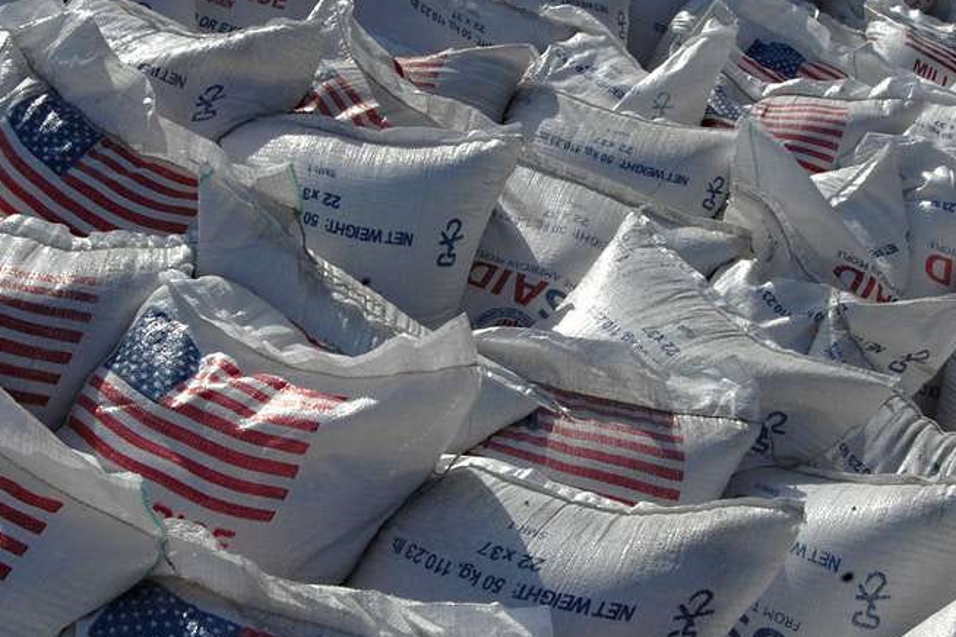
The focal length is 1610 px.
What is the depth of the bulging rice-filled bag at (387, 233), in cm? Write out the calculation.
Endpoints: (221, 147), (517, 147)
Physical span ~ 39.5 cm
Apparent span = 517 - 221 = 296 px
Depth = focal length * physical span / apparent span = 1610 * 39.5 / 296 = 214.8 cm
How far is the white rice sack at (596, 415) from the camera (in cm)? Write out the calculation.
Endpoints: (477, 347), (754, 437)
Physical span ~ 34.2 cm
Apparent span = sqrt((754 - 477)**2 + (437 - 347)**2) = 291 px
Depth = focal length * physical span / apparent span = 1610 * 34.2 / 291 = 189.2 cm
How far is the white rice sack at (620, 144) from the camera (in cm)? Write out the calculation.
Endpoints: (508, 119), (730, 171)
Physical span ~ 35.5 cm
Apparent span = sqrt((730 - 508)**2 + (171 - 119)**2) = 228 px
Depth = focal length * physical span / apparent span = 1610 * 35.5 / 228 = 250.7 cm
